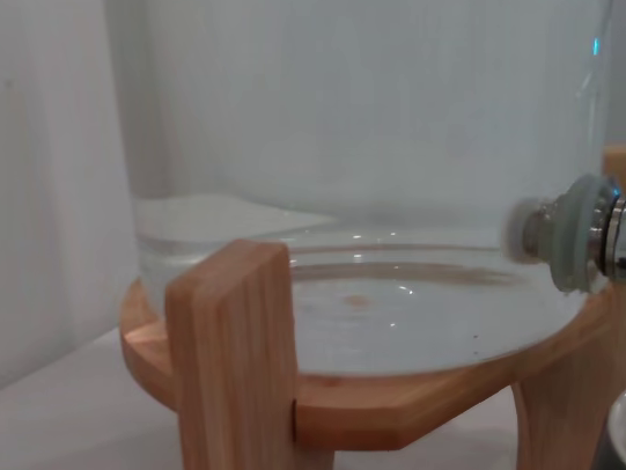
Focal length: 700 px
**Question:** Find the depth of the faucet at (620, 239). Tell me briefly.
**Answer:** Estimated at 183 mm.

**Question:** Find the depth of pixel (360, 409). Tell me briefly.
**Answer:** Estimated at 170 mm.

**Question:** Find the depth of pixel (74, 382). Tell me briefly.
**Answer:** Estimated at 390 mm.

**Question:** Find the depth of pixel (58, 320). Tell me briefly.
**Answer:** Estimated at 418 mm.

